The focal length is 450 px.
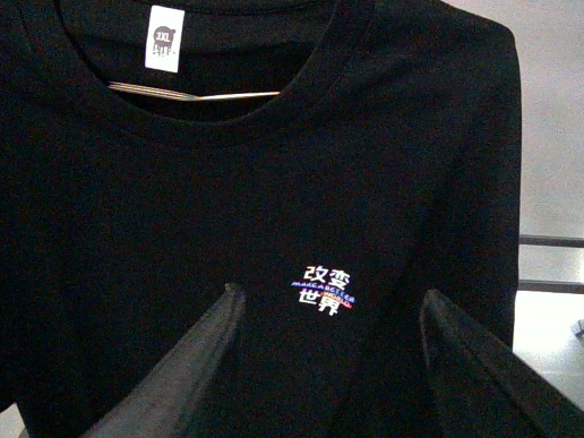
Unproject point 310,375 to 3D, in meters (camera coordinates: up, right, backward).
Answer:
(-0.133, 0.016, -0.386)

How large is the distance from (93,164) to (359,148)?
16.7cm

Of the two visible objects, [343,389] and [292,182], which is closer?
[292,182]

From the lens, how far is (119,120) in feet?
0.864

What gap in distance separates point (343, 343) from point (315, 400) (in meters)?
0.071

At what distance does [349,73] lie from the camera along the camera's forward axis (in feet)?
0.804

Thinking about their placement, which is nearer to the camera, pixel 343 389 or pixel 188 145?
pixel 188 145

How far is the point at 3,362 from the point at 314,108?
36.9cm

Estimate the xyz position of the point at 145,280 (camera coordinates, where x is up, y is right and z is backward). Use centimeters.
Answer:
(-4.6, -11.0, -33.7)

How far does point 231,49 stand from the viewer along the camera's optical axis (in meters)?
0.250

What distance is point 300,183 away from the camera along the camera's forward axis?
0.286 metres

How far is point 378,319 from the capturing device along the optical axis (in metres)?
0.356

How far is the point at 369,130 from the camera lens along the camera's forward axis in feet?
0.874

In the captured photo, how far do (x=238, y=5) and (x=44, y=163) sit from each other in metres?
0.160

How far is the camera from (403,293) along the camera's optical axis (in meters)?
0.344

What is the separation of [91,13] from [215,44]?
7.0 centimetres

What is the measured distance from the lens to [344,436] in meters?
0.426

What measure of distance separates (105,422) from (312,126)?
21.9 centimetres

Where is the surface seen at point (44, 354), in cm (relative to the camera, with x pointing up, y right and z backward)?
(-12.0, -21.9, -39.5)

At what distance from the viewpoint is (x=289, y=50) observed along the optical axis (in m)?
0.250
